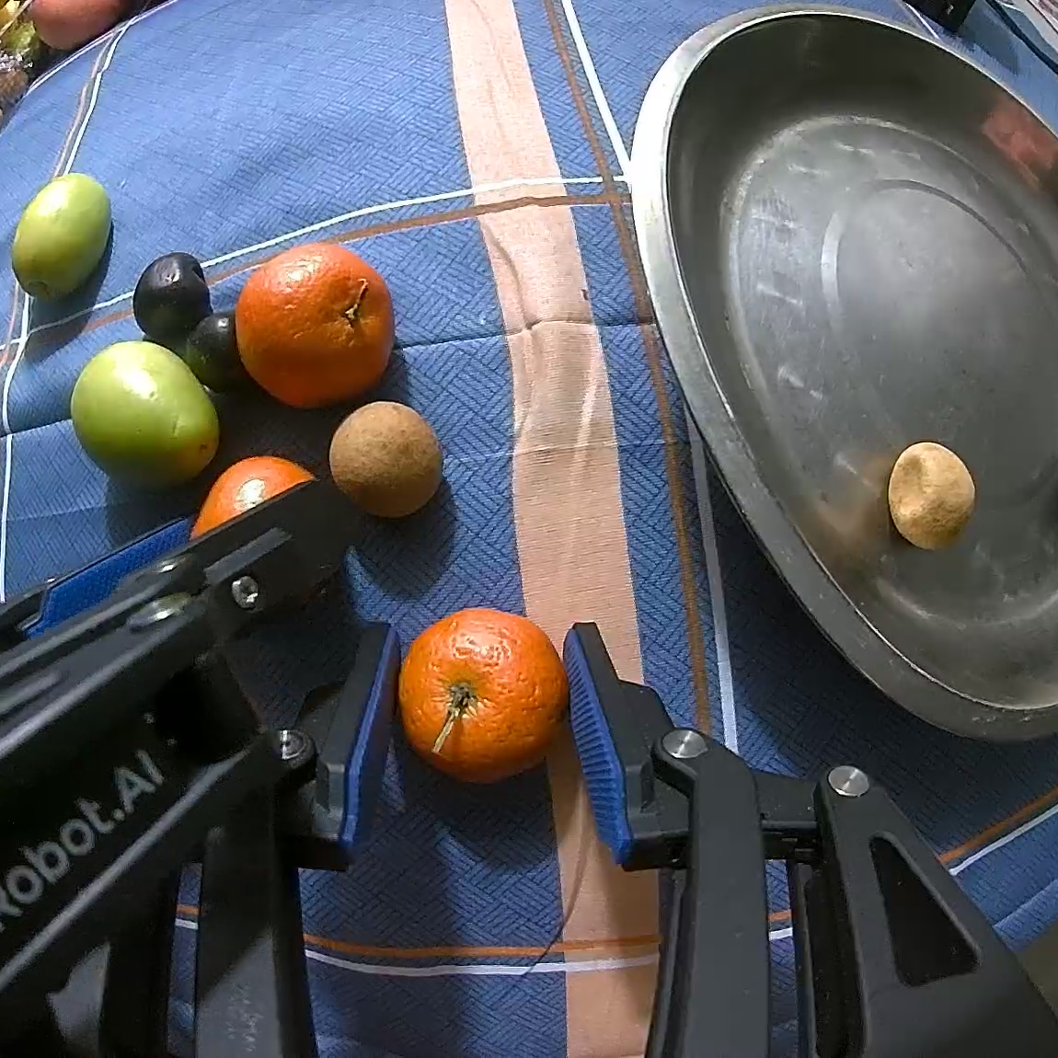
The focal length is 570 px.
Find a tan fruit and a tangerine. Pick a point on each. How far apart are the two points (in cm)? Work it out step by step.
Tan fruit: pixel (384, 449), depth ≈ 12.1 cm
Tangerine: pixel (480, 686), depth ≈ 10.2 cm
Difference across the image ≈ 5.0 cm
Depth difference = 12.1 − 10.2 = 1.9 cm
Total distance = √(difference across the image² + depth difference²) = √(5.0² + 1.9²) = 5.3 cm
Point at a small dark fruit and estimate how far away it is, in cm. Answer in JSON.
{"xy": [210, 350], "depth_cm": 13.1}
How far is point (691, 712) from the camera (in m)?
0.121
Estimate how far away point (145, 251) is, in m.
0.165
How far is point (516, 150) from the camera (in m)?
0.146
